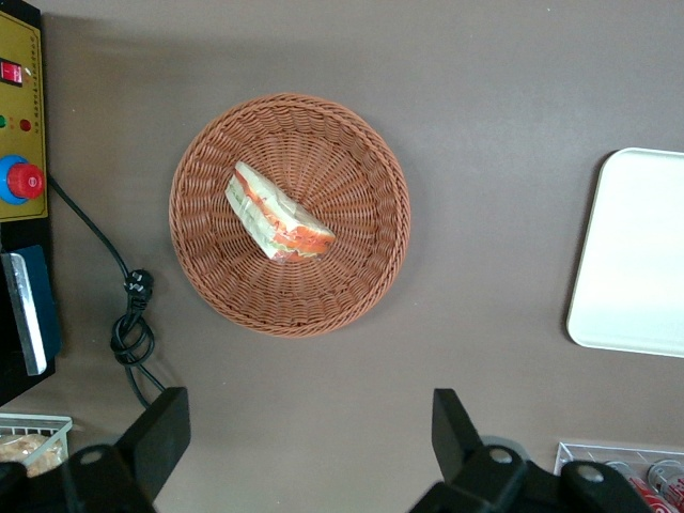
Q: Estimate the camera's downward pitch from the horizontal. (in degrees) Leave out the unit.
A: 79
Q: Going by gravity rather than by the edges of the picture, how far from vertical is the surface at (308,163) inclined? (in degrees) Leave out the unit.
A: 87
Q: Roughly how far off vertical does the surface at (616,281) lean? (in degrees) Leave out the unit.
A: 89
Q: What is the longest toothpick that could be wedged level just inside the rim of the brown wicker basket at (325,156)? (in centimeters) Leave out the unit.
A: 27.2
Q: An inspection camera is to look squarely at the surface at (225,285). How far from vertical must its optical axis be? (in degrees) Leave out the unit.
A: 54
